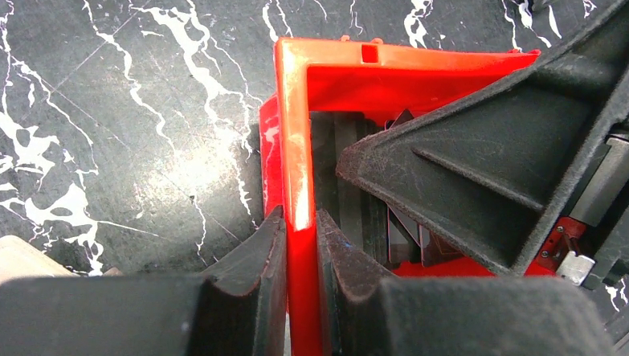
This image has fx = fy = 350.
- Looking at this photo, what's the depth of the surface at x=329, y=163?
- 7.7 inches
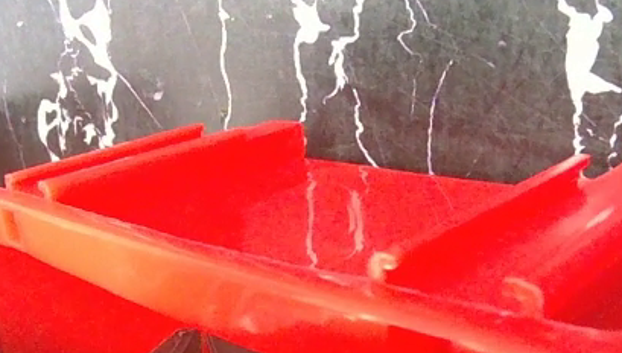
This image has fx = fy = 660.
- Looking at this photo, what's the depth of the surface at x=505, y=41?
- 5.4 inches
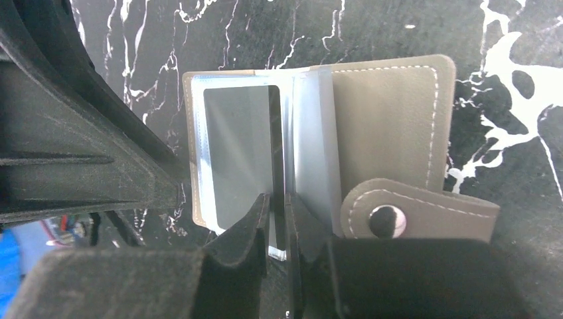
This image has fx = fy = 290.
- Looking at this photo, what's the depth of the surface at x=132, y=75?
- 9.2 inches
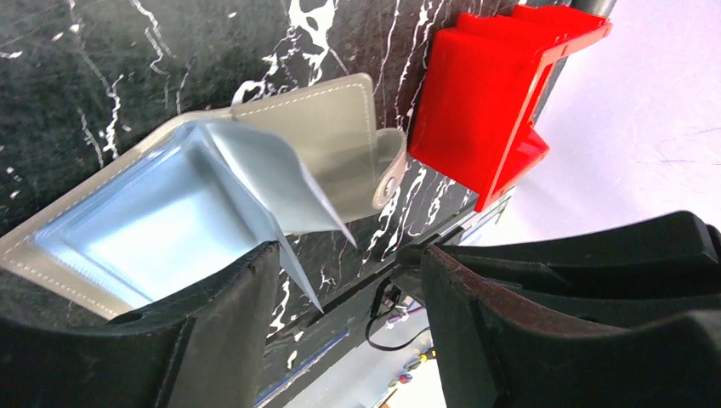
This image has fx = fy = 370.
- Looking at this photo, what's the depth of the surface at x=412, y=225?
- 16.4 inches
